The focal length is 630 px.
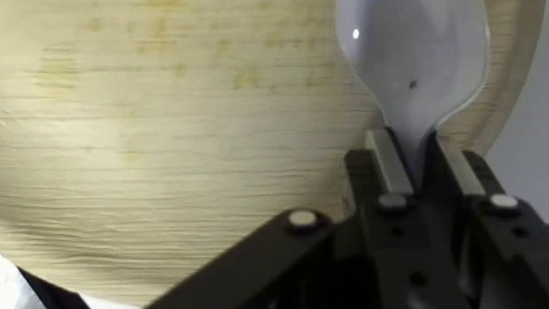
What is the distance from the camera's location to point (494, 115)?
262 mm

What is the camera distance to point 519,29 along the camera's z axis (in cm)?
25.6

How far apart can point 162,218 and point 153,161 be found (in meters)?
0.022

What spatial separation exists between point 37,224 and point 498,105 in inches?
7.27

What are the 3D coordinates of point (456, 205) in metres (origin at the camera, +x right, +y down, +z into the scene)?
(0.039, 0.011, 0.137)

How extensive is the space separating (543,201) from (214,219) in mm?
152

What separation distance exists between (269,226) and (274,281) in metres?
0.018

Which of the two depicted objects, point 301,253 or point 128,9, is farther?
point 128,9

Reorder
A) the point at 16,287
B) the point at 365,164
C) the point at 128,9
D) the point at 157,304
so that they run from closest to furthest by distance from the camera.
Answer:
the point at 157,304 < the point at 365,164 < the point at 128,9 < the point at 16,287

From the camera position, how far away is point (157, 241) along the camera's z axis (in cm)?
24.3

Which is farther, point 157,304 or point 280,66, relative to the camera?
point 280,66

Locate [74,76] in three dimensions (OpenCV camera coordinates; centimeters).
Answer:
(-7.2, -2.8, 22.7)

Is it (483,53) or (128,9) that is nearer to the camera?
(483,53)

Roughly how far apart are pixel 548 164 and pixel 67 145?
8.24 inches

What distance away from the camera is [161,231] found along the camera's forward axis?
243 millimetres

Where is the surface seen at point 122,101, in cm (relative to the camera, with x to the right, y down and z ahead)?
(-5.6, -2.0, 23.4)

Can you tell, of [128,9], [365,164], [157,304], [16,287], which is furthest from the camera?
[16,287]

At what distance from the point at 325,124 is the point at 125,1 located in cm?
9.2

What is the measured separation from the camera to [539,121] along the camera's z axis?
11.24 inches

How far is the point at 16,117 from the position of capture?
0.219m

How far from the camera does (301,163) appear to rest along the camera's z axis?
256 mm

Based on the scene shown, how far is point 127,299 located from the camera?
0.239 meters

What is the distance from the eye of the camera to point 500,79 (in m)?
0.260
